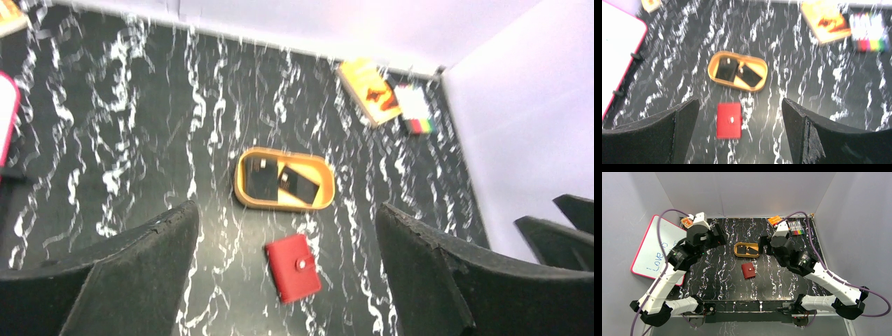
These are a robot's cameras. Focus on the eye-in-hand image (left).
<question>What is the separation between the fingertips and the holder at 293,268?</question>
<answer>Approx. 0.41m.</answer>
